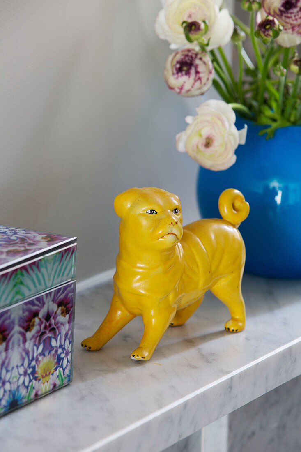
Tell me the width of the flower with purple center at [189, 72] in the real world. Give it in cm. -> 4.8
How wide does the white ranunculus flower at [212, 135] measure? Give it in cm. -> 6.6
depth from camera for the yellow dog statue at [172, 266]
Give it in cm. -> 67.5
